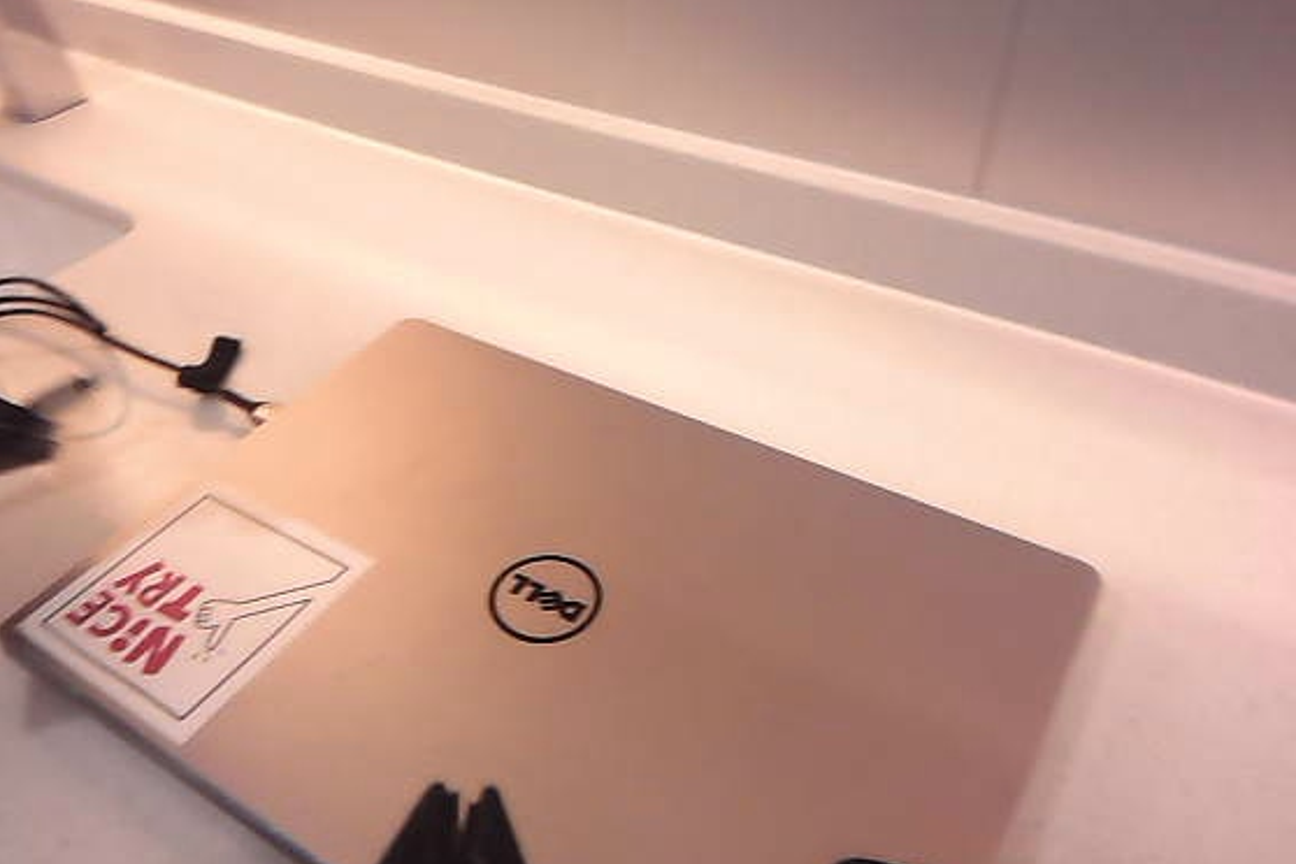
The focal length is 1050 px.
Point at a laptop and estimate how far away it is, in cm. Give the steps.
Location: (730, 667)
Opposite edges: (154, 520), (1001, 834)
Apparent size = sqrt((1001 - 154)^2 + (834 - 520)^2) = 903 px
True size ≈ 31.2 cm
Depth = focal length * true size / apparent size = 1050 * 31.2 / 903 = 36.3 cm
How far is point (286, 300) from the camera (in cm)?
56.1
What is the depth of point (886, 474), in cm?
44.1
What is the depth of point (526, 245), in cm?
59.4
